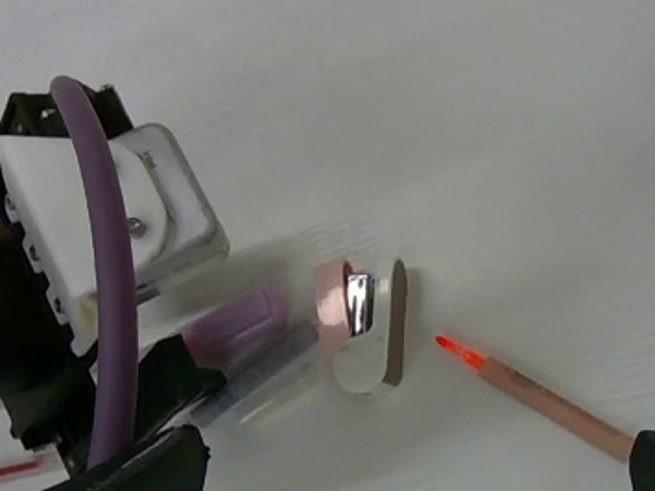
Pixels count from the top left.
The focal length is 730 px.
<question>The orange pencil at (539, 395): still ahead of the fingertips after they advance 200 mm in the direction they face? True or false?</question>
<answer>false</answer>
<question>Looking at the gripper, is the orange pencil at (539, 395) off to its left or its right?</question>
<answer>right</answer>
